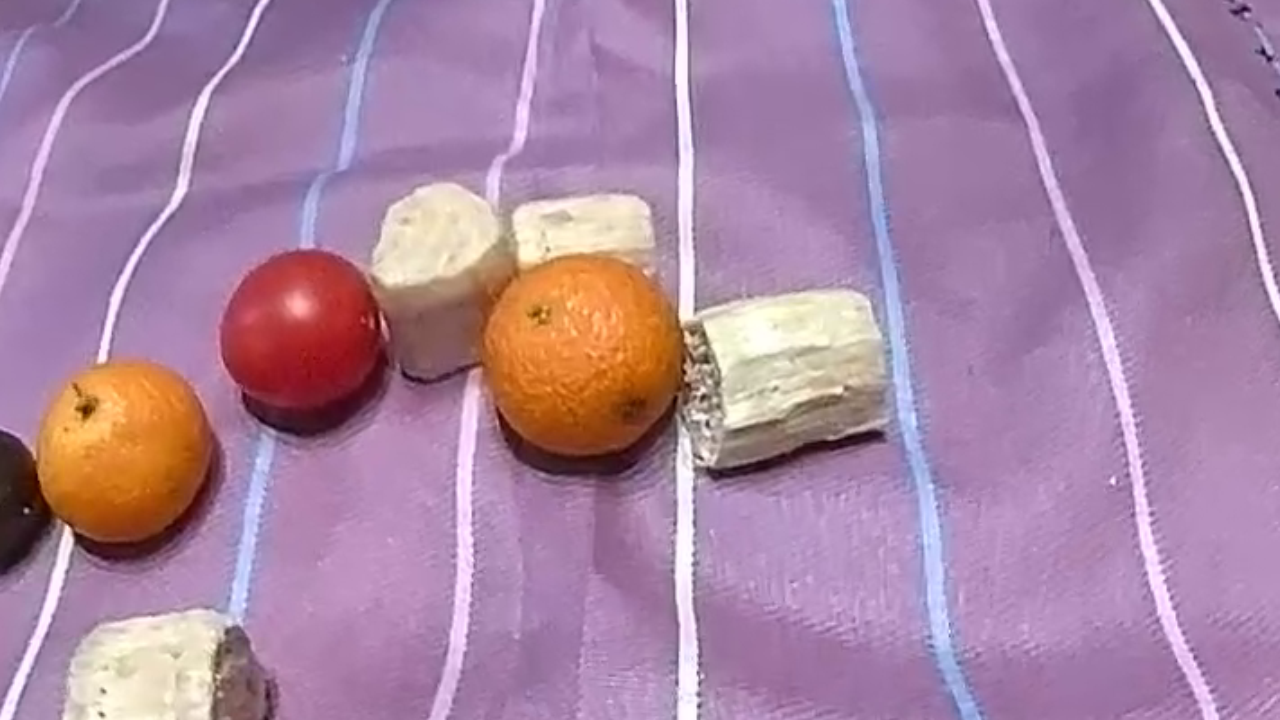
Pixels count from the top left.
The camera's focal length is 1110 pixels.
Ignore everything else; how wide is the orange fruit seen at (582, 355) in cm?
4 cm
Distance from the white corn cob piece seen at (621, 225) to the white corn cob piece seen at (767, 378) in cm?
5 cm
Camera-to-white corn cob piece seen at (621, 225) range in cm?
21 cm
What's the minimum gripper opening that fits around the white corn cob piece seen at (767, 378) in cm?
4 cm
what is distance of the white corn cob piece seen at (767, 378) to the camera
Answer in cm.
19 cm
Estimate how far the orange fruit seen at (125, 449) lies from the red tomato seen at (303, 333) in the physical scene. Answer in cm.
4 cm
